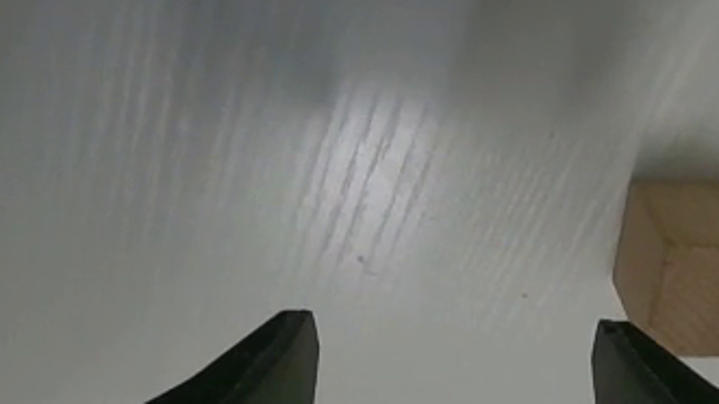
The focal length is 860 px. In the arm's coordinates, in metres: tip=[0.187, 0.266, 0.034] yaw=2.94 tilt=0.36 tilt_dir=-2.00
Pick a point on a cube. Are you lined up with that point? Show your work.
Cube: at (704, 266)
Spot straight below the gripper: (428, 197)
Offset right in the picture ~ 0.056 m
Offset up in the picture ~ -0.004 m
Picture right, in the arm's axes = (cos(yaw), sin(yaw)) = (cos(2.94), sin(2.94)) = (-0.980, 0.200)
Picture up, in the arm's axes = (-sin(yaw), cos(yaw)) = (-0.200, -0.980)
Move = offset right * picture right + offset up * picture up = 0.056 * (-0.980, 0.200) + (-0.004) * (-0.200, -0.980) = (-0.054, 0.015) m
Goal = tip + move = (0.187, 0.266) + (-0.054, 0.015) = (0.133, 0.281) m
Distance to move = sqrt((-0.054)**2 + 0.015**2) = 0.056 m
Lined up (within 0.02 m)? 0.056 >= 0.02, so no
